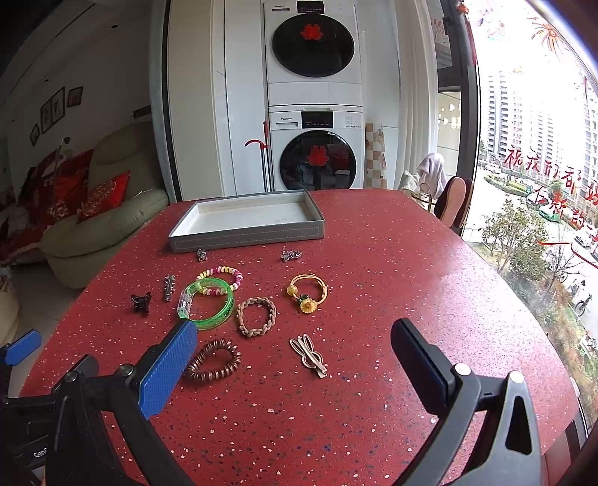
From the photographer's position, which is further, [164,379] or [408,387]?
[408,387]

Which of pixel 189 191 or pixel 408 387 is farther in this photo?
pixel 189 191

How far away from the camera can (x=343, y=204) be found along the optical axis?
0.57 m

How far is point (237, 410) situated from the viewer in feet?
0.54

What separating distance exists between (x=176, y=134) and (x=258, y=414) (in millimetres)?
1310

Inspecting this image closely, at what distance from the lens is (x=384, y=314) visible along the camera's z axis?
25.5cm

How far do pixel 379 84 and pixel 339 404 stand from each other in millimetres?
1812

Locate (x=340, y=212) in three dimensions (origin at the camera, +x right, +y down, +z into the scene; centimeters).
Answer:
(11.3, -10.2, 53.2)

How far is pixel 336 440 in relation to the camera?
13.8cm

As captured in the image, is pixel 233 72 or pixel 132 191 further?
pixel 132 191

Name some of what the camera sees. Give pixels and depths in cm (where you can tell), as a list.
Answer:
- green bangle [207,305]
- grey tray [246,235]: 39.7 cm

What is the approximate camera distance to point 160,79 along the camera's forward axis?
32.39 inches

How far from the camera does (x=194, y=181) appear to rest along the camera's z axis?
3.807 ft

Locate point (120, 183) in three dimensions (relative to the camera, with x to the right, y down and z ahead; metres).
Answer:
(-1.181, -0.493, 1.195)

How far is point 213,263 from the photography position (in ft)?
1.22

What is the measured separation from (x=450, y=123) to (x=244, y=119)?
135.0 cm

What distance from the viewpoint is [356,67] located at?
1028 mm

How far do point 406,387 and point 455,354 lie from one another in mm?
75
